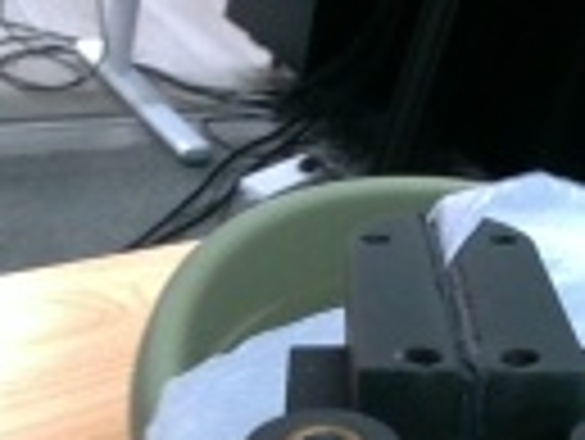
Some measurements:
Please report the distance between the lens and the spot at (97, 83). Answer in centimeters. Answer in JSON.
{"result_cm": 220.5}

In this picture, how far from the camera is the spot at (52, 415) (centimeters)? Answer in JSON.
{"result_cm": 45.8}

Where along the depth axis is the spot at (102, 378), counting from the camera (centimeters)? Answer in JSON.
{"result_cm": 48.6}

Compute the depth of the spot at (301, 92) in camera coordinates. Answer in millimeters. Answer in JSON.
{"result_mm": 2185}

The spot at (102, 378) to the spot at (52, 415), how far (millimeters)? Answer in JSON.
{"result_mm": 35}

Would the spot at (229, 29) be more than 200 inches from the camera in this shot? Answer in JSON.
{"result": false}

